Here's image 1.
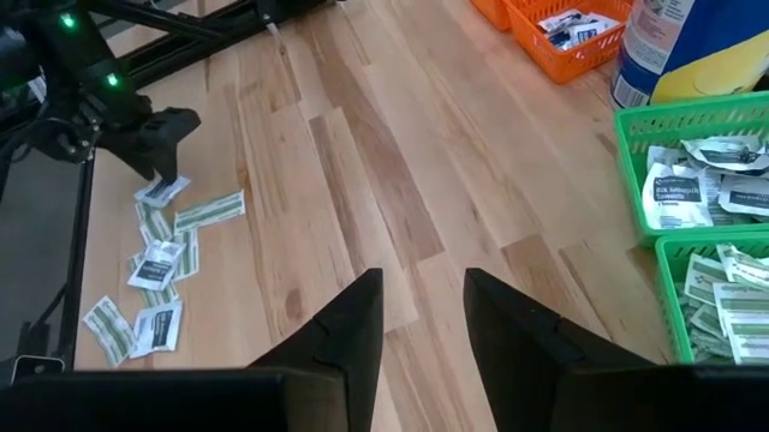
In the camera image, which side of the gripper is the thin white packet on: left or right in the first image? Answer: left
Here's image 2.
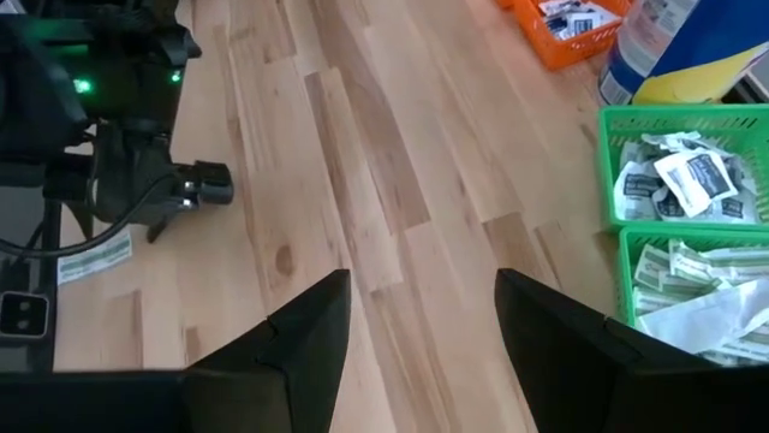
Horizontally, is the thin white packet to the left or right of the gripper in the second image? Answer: right
